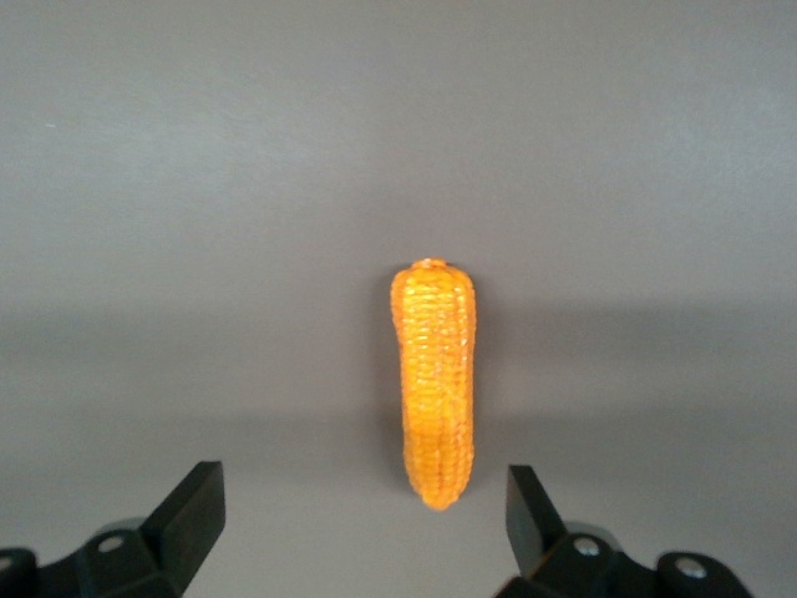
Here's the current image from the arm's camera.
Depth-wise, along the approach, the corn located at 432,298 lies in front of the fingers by 7 cm.
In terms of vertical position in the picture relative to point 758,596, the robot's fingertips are further up.
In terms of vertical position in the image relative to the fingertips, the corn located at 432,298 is further up.
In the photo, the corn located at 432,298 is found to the right of the gripper.
